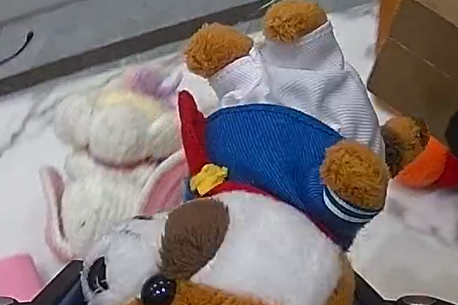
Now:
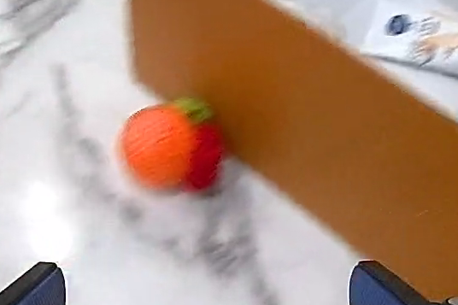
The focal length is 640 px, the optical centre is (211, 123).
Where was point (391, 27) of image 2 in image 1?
out of view
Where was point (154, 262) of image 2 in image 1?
[422, 246]
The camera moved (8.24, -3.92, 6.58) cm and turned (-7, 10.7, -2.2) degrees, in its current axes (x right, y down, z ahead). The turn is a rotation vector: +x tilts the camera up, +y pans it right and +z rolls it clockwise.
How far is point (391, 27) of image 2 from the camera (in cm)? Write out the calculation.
In image 1: out of view, so can't triangulate
Depth by eye ≈ 42.3 cm
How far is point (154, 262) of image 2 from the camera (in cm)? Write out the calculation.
In image 1: (422, 246)
Lens distortion: too large to triangulate
Depth by eye ≈ 31.6 cm
